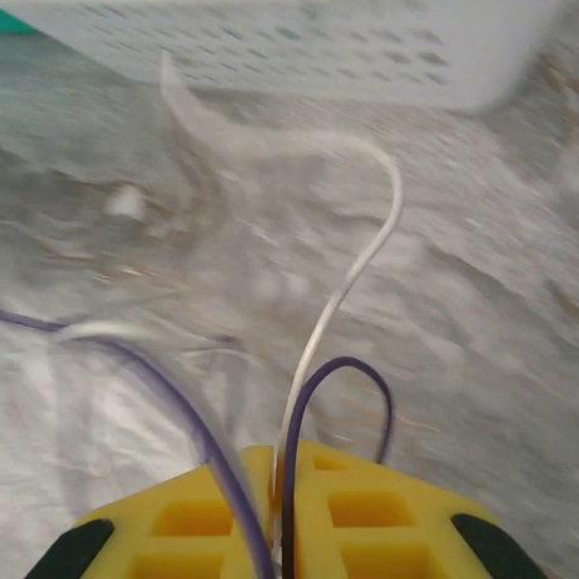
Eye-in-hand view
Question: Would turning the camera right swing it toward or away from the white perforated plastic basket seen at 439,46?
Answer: toward

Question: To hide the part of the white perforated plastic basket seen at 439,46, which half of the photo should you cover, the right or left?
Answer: right

